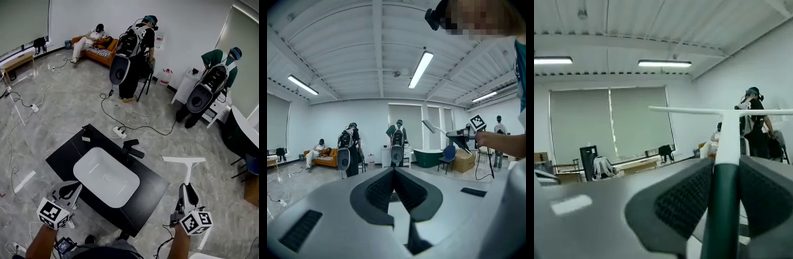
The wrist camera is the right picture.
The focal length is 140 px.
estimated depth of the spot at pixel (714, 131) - 471 centimeters
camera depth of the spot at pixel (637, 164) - 418 centimeters
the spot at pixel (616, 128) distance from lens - 478 centimeters
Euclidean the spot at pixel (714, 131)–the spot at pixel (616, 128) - 309 centimeters
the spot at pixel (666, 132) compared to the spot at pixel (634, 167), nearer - the spot at pixel (634, 167)
